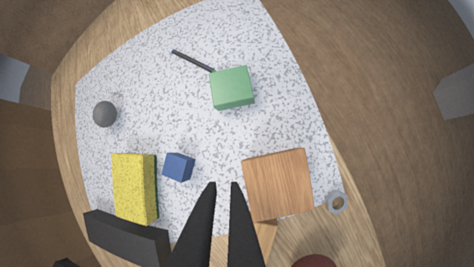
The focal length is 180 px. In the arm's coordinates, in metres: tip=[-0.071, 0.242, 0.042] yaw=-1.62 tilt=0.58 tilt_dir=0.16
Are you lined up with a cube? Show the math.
Cube: at (278, 184)
Where the gripper would land: (241, 169)
Offset right in the image: about 0.037 m
Offset up in the image: about -0.006 m
Image right, in the arm's axes = (cos(yaw), sin(yaw)) = (cos(-1.62), sin(-1.62)) = (-0.049, -0.999)
Image up, in the arm's axes = (-sin(yaw), cos(yaw)) = (0.999, -0.049)
Move = offset right * image right + offset up * image up = 0.037 * (-0.049, -0.999) + (-0.006) * (0.999, -0.049) = (-0.008, -0.037) m
Goal = tip + move = (-0.071, 0.242) + (-0.008, -0.037) = (-0.079, 0.205) m
Length of the move = sqrt((-0.008)^2 + (-0.037)^2) = 0.038 m
Lined up (within 0.02 m)? 0.038 >= 0.02, so no
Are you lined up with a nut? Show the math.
Nut: at (339, 205)
Where the gripper would land: (241, 169)
Offset right in the image: about 0.121 m
Offset up in the image: about -0.049 m
Image right, in the arm's axes = (cos(yaw), sin(yaw)) = (cos(-1.62), sin(-1.62)) = (-0.049, -0.999)
Image up, in the arm's axes = (-sin(yaw), cos(yaw)) = (0.999, -0.049)
Move = offset right * image right + offset up * image up = 0.121 * (-0.049, -0.999) + (-0.049) * (0.999, -0.049) = (-0.055, -0.118) m
Goal = tip + move = (-0.071, 0.242) + (-0.055, -0.118) = (-0.126, 0.124) m
Length of the move = sqrt((-0.055)^2 + (-0.118)^2) = 0.130 m
Lined up (within 0.02 m)? 0.130 >= 0.02, so no
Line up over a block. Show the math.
Block: at (231, 88)
Where the gripper would land: (241, 169)
Offset right in the image: about -0.007 m
Offset up in the image: about 0.091 m
Image right, in the arm's axes = (cos(yaw), sin(yaw)) = (cos(-1.62), sin(-1.62)) = (-0.049, -0.999)
Image up, in the arm's axes = (-sin(yaw), cos(yaw)) = (0.999, -0.049)
Move = offset right * image right + offset up * image up = -0.007 * (-0.049, -0.999) + 0.091 * (0.999, -0.049) = (0.091, 0.003) m
Goal = tip + move = (-0.071, 0.242) + (0.091, 0.003) = (0.020, 0.245) m
Length of the move = sqrt(0.091^2 + 0.003^2) = 0.091 m
Lined up before the move (within 0.02 m)? 0.091 >= 0.02, so no
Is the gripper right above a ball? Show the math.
Ball: at (104, 113)
Where the gripper would land: (241, 169)
Offset right in the image: about -0.196 m
Offset up in the image: about 0.073 m
Image right, in the arm's axes = (cos(yaw), sin(yaw)) = (cos(-1.62), sin(-1.62)) = (-0.049, -0.999)
Image up, in the arm's axes = (-sin(yaw), cos(yaw)) = (0.999, -0.049)
Move = offset right * image right + offset up * image up = -0.196 * (-0.049, -0.999) + 0.073 * (0.999, -0.049) = (0.083, 0.192) m
Goal = tip + move = (-0.071, 0.242) + (0.083, 0.192) = (0.012, 0.434) m
Length of the move = sqrt(0.083^2 + 0.192^2) = 0.209 m
Lined up (within 0.02 m)? 0.209 >= 0.02, so no
